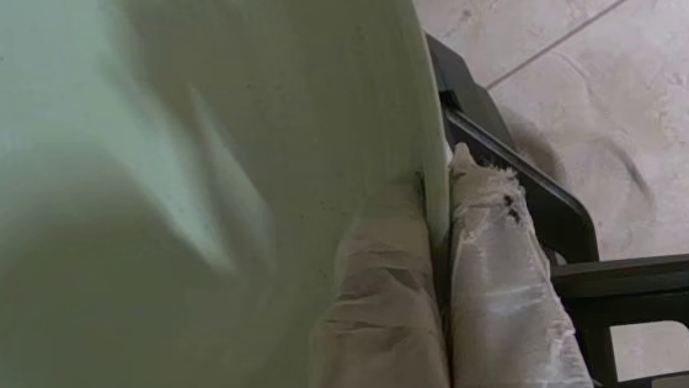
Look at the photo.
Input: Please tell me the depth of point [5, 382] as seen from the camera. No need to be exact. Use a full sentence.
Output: From the viewpoint of this photo, point [5, 382] is 193 mm away.
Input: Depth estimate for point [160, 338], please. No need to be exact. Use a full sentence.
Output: Point [160, 338] sits 182 mm from the camera.
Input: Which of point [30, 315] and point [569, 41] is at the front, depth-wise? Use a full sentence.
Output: Comparing point [30, 315] with point [569, 41], the nearer to the camera is point [30, 315].
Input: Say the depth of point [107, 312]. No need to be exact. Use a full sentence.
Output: In camera coordinates, point [107, 312] has a depth of 185 mm.
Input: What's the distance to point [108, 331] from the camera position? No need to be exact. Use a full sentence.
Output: Point [108, 331] lies at roughly 186 mm from the camera.
